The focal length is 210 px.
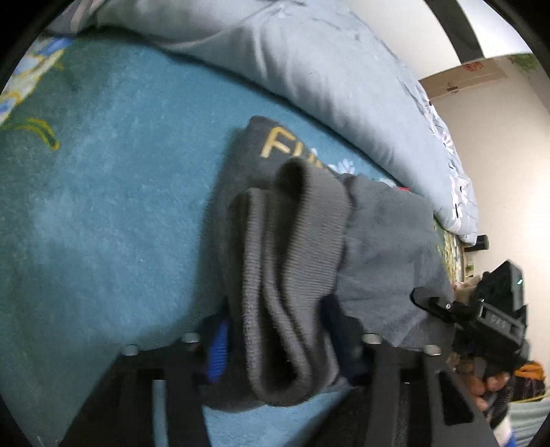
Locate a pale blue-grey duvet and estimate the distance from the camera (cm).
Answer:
(309, 69), 12.8 cm

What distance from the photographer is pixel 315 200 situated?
98 millimetres

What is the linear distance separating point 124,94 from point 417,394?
22.2 cm

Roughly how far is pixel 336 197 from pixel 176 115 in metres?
0.116

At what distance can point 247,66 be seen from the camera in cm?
11.5

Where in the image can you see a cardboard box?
(461, 81)

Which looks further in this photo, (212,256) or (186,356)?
(212,256)

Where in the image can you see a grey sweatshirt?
(385,248)

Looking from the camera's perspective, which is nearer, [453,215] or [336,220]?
[336,220]

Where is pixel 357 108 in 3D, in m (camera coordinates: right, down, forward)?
(0.077, -0.130, 0.166)

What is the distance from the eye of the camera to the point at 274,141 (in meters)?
0.132

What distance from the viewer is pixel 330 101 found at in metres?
0.153

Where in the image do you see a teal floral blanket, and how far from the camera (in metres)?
[103, 206], 0.084 metres

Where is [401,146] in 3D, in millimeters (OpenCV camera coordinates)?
(158, -120, 218)

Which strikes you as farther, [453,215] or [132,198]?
[453,215]

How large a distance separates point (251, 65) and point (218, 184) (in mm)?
95

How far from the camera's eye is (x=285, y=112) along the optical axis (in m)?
0.165

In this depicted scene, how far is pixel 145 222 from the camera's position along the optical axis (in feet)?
0.323

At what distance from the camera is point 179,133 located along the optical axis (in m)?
0.113

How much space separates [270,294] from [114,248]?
0.085 meters

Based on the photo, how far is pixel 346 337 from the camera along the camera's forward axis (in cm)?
7.7
